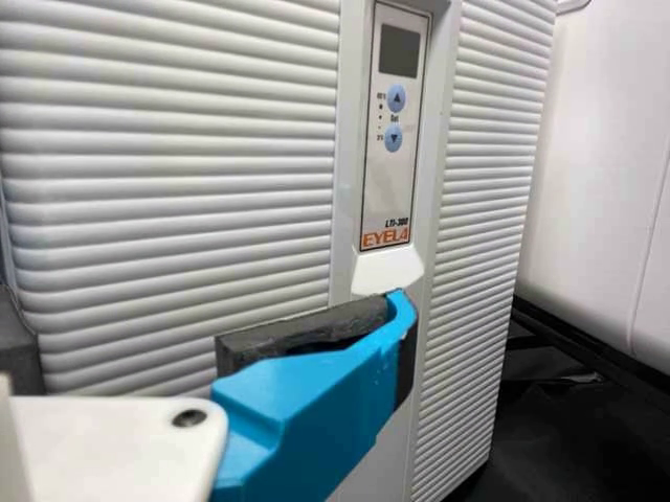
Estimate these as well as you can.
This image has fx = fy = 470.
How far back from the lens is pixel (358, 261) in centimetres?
23.3 centimetres
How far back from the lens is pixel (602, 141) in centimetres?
31.5 centimetres
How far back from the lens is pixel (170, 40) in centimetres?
15.3 centimetres
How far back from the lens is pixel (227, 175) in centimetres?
17.6 centimetres
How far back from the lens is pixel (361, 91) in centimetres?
21.2 centimetres
